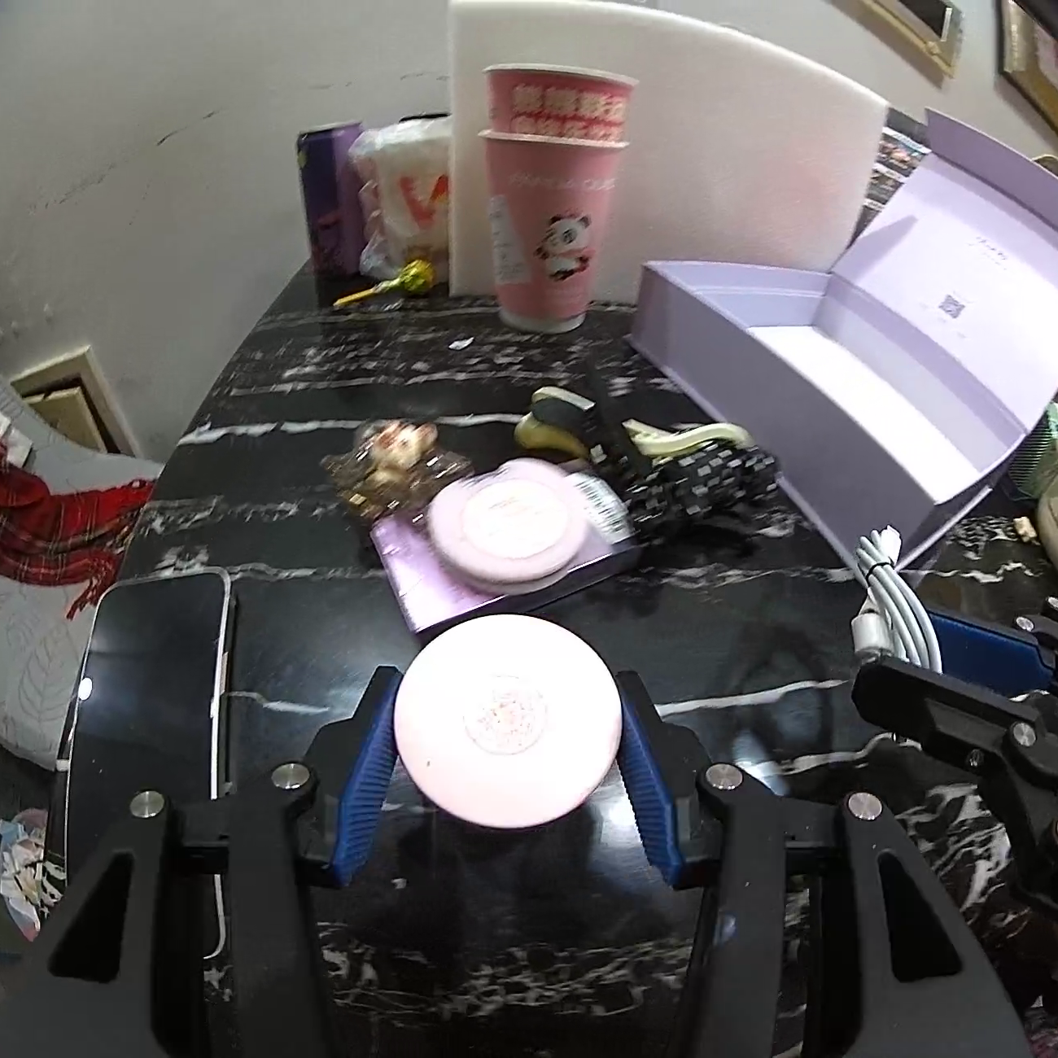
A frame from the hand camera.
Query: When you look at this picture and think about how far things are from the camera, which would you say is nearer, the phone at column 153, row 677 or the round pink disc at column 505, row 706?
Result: Of the phone at column 153, row 677 and the round pink disc at column 505, row 706, nearest the camera position is the round pink disc.
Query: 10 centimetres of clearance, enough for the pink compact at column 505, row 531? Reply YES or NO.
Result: YES
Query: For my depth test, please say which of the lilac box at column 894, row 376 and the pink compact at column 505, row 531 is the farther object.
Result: Comparing the pink compact at column 505, row 531 and the lilac box at column 894, row 376, the more distant object is the lilac box.
